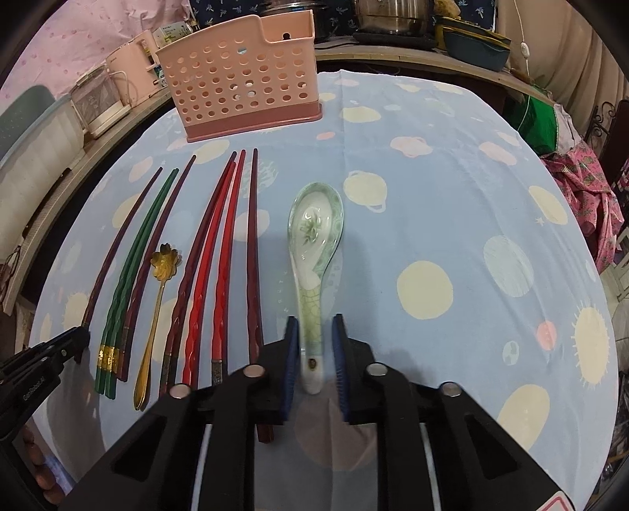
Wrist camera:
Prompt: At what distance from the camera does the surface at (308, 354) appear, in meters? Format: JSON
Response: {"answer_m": 0.118}

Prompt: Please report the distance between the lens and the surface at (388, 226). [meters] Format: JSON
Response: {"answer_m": 0.154}

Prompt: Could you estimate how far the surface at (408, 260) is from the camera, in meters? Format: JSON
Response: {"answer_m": 0.139}

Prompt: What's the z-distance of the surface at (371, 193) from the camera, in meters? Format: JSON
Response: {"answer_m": 0.172}

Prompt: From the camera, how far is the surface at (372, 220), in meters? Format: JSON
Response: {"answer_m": 0.158}

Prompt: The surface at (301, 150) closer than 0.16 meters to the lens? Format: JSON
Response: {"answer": false}

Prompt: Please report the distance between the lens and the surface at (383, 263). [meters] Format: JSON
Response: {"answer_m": 0.140}

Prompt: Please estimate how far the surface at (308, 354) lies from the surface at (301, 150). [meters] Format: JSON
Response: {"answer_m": 0.181}

